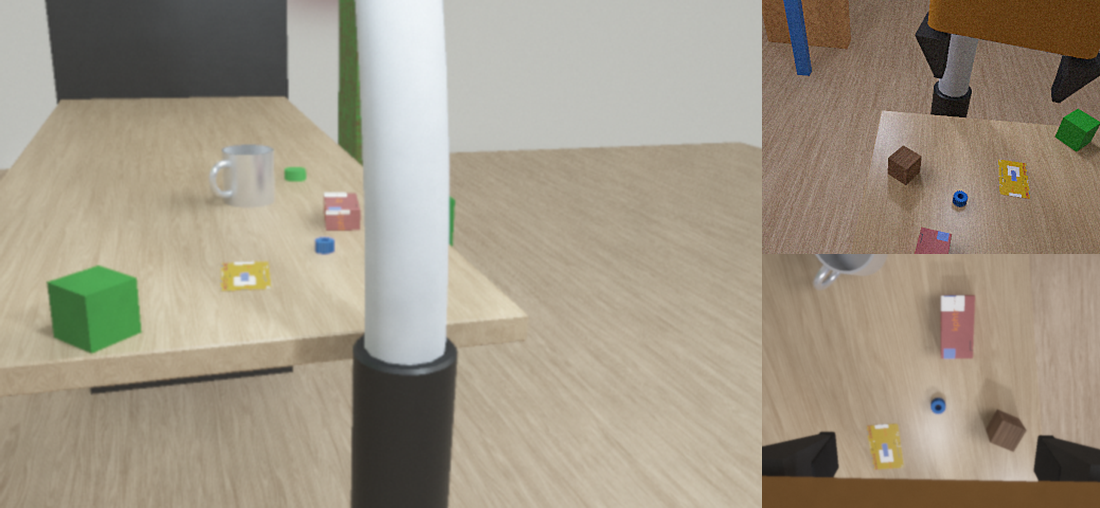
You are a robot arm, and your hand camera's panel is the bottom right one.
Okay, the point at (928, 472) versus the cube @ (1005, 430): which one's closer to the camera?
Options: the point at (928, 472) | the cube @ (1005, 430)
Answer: the cube @ (1005, 430)
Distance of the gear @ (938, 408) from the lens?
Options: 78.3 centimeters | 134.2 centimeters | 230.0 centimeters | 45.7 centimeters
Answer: 45.7 centimeters
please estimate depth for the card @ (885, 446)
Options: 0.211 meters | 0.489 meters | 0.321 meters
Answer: 0.489 meters
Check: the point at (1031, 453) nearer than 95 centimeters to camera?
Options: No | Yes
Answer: Yes
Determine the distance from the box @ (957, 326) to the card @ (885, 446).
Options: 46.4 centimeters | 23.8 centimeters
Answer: 23.8 centimeters
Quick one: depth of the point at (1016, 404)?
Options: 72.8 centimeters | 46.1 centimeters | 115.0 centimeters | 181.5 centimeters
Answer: 46.1 centimeters
